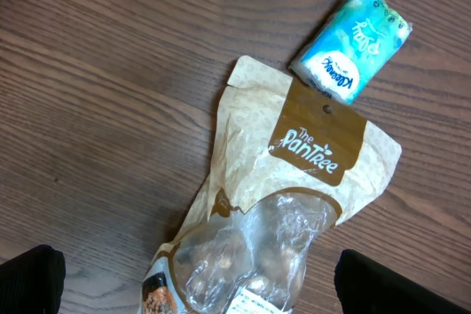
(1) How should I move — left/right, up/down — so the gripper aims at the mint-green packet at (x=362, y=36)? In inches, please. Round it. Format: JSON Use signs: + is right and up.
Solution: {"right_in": 5, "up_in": 2}
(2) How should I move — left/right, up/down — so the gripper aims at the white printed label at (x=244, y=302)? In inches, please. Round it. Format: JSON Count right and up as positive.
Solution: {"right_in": 1, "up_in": -5}
